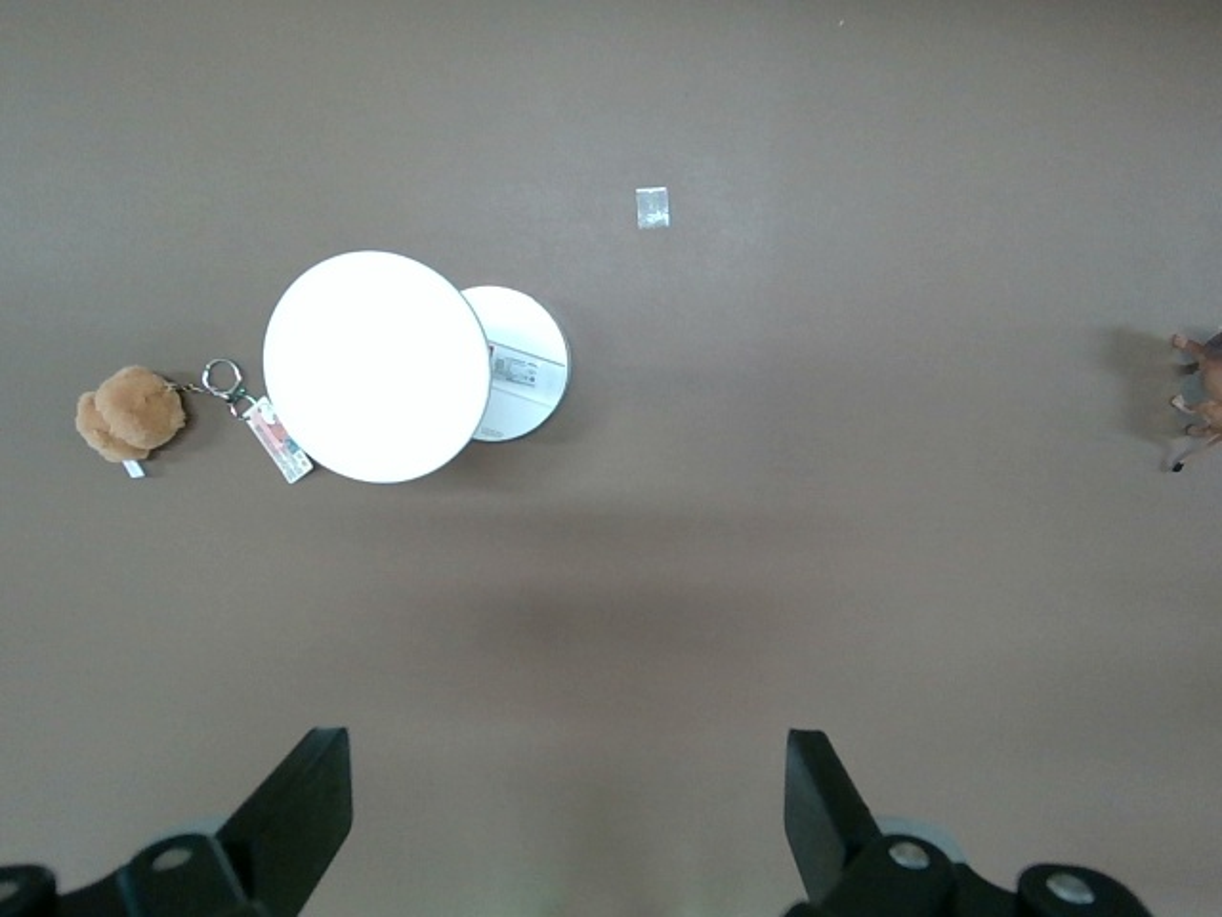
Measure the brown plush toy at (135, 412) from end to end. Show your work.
Physical size ≈ 7.5 cm
Edge pixels: (89, 443), (173, 387)
Apparent size = √((173 − 89)² + (443 − 387)²) = 101 px
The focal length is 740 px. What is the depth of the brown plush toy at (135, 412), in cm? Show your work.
Distance from the camera = focal length × physical size ÷ apparent size = 740 × 7.5 ÷ 101 = 55.0 cm
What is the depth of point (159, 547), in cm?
61.7
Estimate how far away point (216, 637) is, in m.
0.631
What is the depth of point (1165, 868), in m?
0.664
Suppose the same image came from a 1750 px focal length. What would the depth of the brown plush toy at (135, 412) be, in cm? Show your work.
Distance from the camera = focal length × physical size ÷ apparent size = 1750 × 7.5 ÷ 101 = 130.0 cm
